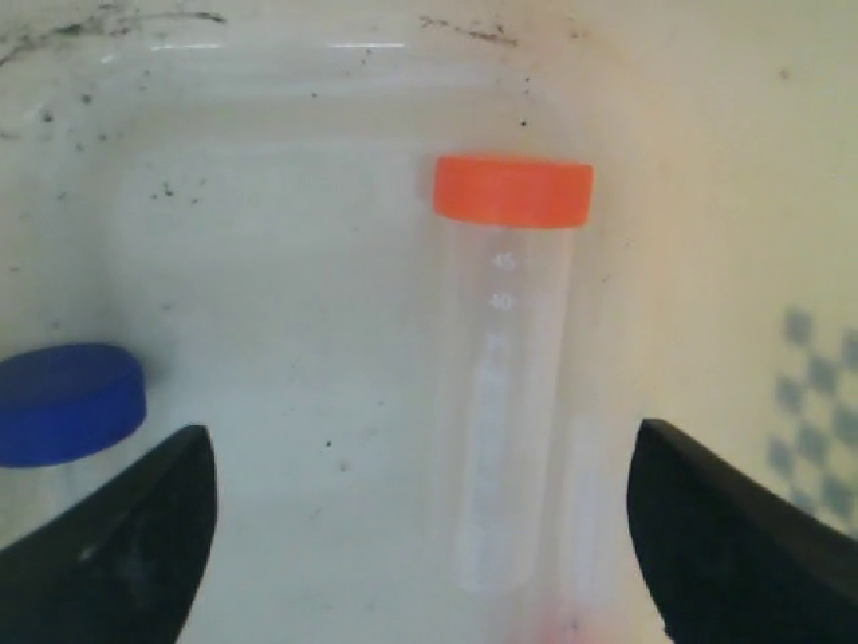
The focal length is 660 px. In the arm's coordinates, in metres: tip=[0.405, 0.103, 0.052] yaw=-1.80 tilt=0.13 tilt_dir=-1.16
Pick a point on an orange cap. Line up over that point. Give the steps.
Orange cap: pixel (480, 188)
Going straight down, the gripper lands at: (401, 363)
Gap right in the image ~ 0.017 m
Gap up in the image ~ 0.047 m
Image right, in the arm's axes = (cos(yaw), sin(yaw)) = (cos(-1.80), sin(-1.80)) = (-0.227, -0.974)
Image up, in the arm's axes = (-sin(yaw), cos(yaw)) = (0.974, -0.227)
Move = gap right * image right + gap up * image up = 0.017 * (-0.227, -0.974) + 0.047 * (0.974, -0.227) = (0.042, -0.027) m
Goal = tip + move = (0.405, 0.103) + (0.042, -0.027) = (0.447, 0.076) m
Length of the move = sqrt(0.042**2 + (-0.027)**2) = 0.050 m
Lined up already (within 0.02 m)? 0.050 >= 0.02, so no
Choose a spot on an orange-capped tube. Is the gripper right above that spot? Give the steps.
Orange-capped tube: pixel (511, 211)
Going straight down, the gripper lands at: (401, 363)
Gap right in the image ~ 0.023 m
Gap up in the image ~ 0.041 m
Image right, in the arm's axes = (cos(yaw), sin(yaw)) = (cos(-1.80), sin(-1.80)) = (-0.227, -0.974)
Image up, in the arm's axes = (-sin(yaw), cos(yaw)) = (0.974, -0.227)
Move = gap right * image right + gap up * image up = 0.023 * (-0.227, -0.974) + 0.041 * (0.974, -0.227) = (0.035, -0.032) m
Goal = tip + move = (0.405, 0.103) + (0.035, -0.032) = (0.440, 0.071) m
Length of the move = sqrt(0.035**2 + (-0.032)**2) = 0.047 m
Lined up (within 0.02 m)? 0.047 >= 0.02, so no
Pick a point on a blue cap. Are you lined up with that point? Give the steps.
Blue cap: pixel (73, 399)
Going straight down, the gripper lands at: (401, 363)
Gap right in the image ~ -0.068 m
Gap up in the image ~ 0.005 m, ignoring height (the point only appears below the landing spot because of the viewpoint)
Image right, in the arm's axes = (cos(yaw), sin(yaw)) = (cos(-1.80), sin(-1.80)) = (-0.227, -0.974)
Image up, in the arm's axes = (-sin(yaw), cos(yaw)) = (0.974, -0.227)
Move = gap right * image right + gap up * image up = -0.068 * (-0.227, -0.974) + 0.005 * (0.974, -0.227) = (0.020, 0.065) m
Goal = tip + move = (0.405, 0.103) + (0.020, 0.065) = (0.425, 0.168) m
Length of the move = sqrt(0.020**2 + 0.065**2) = 0.068 m
Lined up (within 0.02 m)? 0.068 >= 0.02, so no
